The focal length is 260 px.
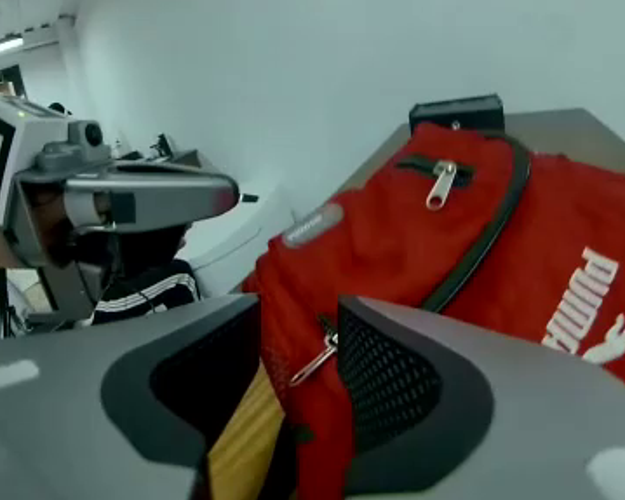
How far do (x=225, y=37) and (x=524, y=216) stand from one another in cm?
136.0

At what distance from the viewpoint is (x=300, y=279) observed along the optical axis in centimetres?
20.5

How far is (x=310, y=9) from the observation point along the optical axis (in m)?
0.68

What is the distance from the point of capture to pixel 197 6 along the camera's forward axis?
87.1 cm

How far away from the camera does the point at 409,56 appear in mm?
648

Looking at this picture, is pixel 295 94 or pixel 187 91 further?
pixel 187 91

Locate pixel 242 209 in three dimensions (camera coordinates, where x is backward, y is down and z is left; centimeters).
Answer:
(-119.7, -17.9, 32.6)

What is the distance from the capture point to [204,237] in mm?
1126

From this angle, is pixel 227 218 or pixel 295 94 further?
pixel 227 218

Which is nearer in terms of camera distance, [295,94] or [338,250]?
[338,250]

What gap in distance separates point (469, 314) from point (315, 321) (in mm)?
100

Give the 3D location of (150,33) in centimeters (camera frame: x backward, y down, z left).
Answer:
(-116.7, -136.8, 110.0)

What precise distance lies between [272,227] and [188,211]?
111.4cm

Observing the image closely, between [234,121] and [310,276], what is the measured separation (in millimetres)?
1326

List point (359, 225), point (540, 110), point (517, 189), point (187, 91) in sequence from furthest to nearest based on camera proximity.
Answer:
point (187, 91)
point (540, 110)
point (359, 225)
point (517, 189)

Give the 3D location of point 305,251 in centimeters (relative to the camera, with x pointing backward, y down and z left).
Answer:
(-21.9, 0.2, 0.6)

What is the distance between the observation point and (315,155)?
110.4 cm

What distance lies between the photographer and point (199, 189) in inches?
5.77

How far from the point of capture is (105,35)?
147.6 cm

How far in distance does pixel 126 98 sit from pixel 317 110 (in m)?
2.13

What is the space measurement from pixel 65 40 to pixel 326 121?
4.12 m

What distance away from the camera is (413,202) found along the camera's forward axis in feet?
0.62

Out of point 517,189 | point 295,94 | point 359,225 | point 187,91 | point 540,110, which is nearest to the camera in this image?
point 517,189
